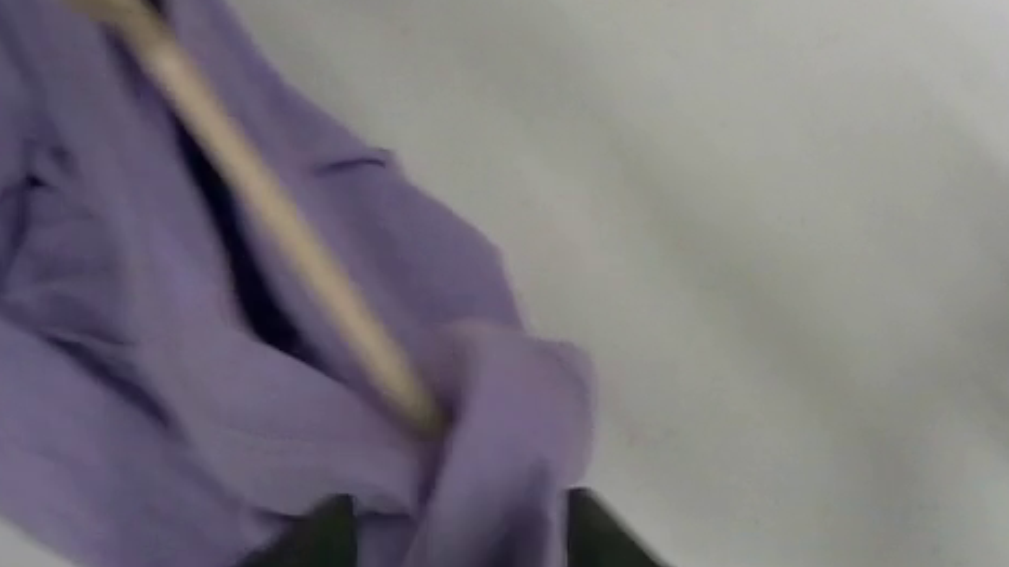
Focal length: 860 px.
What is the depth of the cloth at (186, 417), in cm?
33.8
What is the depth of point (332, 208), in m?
0.347
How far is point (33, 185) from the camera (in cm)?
36.1
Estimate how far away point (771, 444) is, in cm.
39.1
